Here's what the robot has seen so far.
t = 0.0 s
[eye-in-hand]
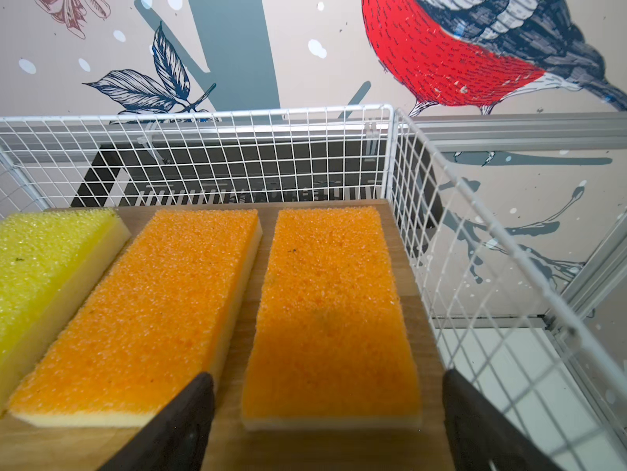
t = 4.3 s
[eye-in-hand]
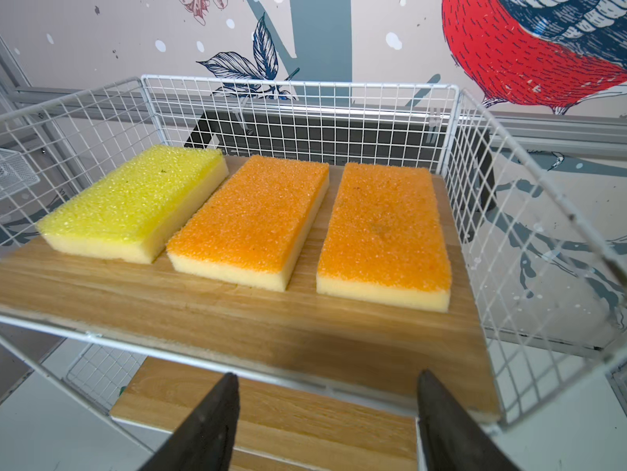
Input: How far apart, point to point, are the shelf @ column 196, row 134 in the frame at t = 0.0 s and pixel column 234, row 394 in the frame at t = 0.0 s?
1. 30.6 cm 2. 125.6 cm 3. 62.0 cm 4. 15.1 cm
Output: 1
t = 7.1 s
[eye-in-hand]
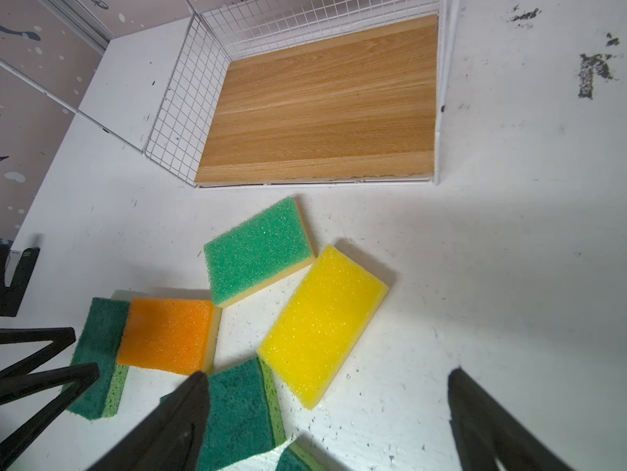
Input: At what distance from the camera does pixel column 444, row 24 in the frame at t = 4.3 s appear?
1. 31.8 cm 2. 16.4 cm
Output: 1
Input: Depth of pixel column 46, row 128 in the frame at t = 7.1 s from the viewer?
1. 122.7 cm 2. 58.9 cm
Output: 2
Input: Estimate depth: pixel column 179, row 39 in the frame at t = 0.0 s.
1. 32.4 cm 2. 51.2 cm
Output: 1
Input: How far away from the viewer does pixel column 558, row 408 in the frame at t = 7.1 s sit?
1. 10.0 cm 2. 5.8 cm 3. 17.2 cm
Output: 3
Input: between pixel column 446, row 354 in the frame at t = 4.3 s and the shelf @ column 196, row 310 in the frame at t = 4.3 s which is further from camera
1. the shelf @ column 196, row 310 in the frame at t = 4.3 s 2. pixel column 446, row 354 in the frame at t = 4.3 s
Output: 1
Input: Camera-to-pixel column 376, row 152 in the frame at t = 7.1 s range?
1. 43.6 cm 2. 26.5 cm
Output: 2
